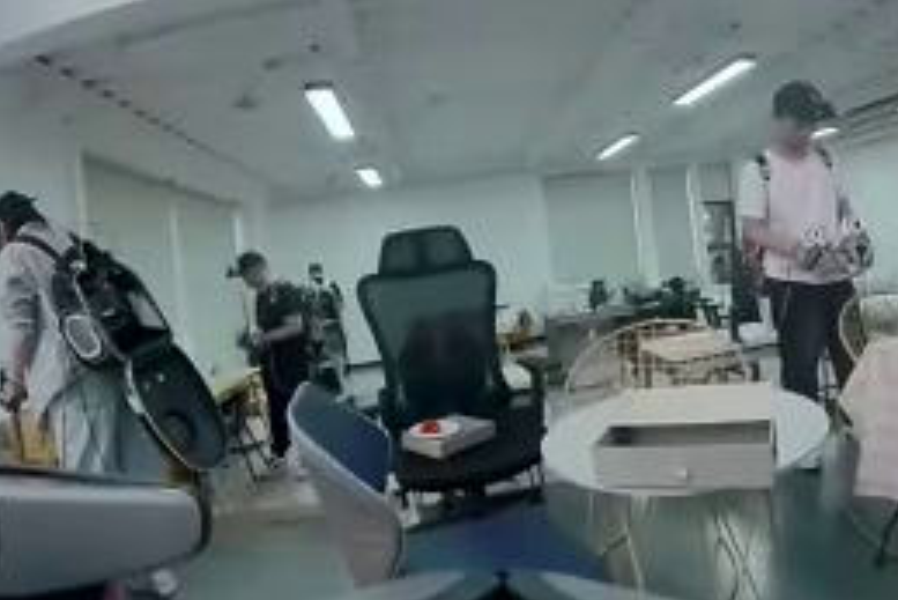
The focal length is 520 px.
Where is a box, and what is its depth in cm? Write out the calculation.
Location: (677, 424)
Edge pixels: (598, 438), (771, 438)
Apparent span = 771 − 598 = 173 px
True span ≈ 24.8 cm
Distance = focal length × true span ÷ apparent span = 520 × 24.8 ÷ 173 = 74.5 cm
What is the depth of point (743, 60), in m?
3.524
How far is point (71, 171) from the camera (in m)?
2.801
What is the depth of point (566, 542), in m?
0.998
